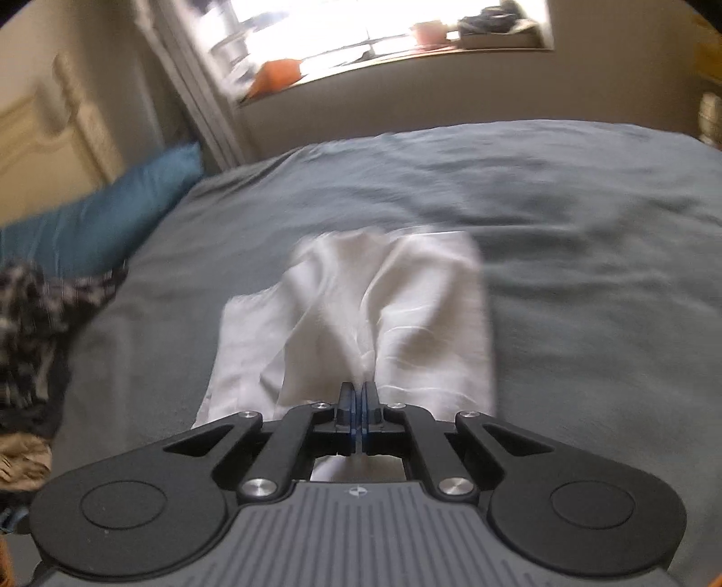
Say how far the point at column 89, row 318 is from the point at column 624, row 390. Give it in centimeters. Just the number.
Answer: 76.1
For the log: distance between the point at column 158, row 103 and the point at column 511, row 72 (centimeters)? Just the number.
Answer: 147.0
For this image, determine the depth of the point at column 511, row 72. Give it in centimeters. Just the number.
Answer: 94.2
